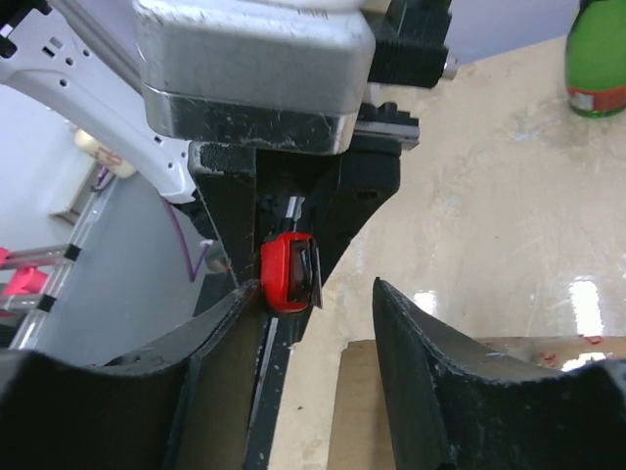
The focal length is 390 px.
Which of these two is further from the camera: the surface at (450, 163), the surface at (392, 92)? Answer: Of the surface at (450, 163) and the surface at (392, 92), the more remote from the camera is the surface at (392, 92).
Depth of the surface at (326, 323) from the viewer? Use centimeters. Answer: The distance between the lens and the surface at (326, 323) is 43.9 cm.
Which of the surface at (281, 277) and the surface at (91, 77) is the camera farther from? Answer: Looking at the surface at (281, 277) and the surface at (91, 77), the one further back is the surface at (91, 77).
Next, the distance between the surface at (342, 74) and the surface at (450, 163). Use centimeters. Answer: Between the surface at (342, 74) and the surface at (450, 163), the distance is 43.3 cm.
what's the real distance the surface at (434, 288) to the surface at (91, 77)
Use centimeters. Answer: The distance separating the surface at (434, 288) and the surface at (91, 77) is roughly 37.3 cm.
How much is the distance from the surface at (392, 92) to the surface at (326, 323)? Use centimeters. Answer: In the real scene, the surface at (392, 92) and the surface at (326, 323) are separated by 36.6 cm, point to point.
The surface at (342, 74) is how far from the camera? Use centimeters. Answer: In camera coordinates, the surface at (342, 74) has a depth of 6.8 cm.
